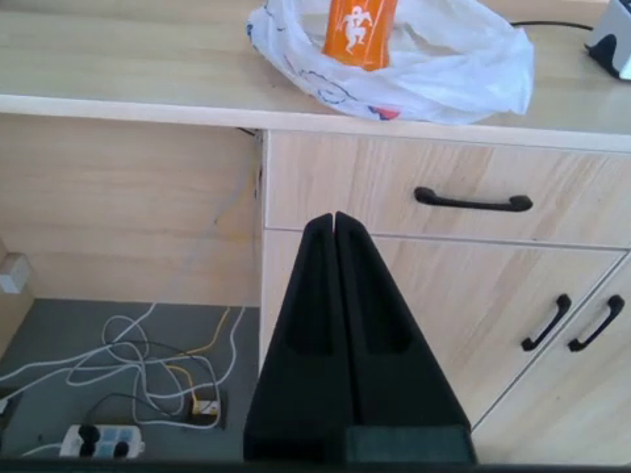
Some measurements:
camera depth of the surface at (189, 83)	423 mm
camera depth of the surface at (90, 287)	1239 mm
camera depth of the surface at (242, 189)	1021 mm
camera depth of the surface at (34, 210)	1044 mm
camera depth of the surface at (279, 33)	407 mm
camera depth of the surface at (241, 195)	1030 mm
